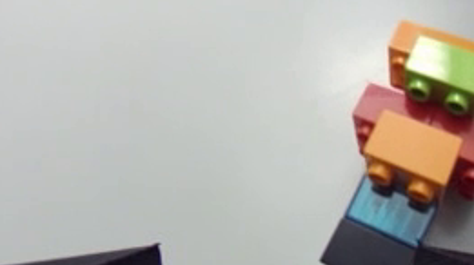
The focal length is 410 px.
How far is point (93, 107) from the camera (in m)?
0.276
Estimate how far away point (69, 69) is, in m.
0.306
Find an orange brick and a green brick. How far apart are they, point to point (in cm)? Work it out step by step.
Orange brick: at (409, 149), depth ≈ 13.8 cm
Green brick: at (445, 69), depth ≈ 14.8 cm
Offset across the image ≈ 3.6 cm
Depth offset = 14.8 - 13.8 = 1.0 cm
Total distance = sqrt(offset across the image^2 + depth offset^2) = sqrt(3.6^2 + 1.0^2) = 3.7 cm
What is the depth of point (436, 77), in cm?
14.7
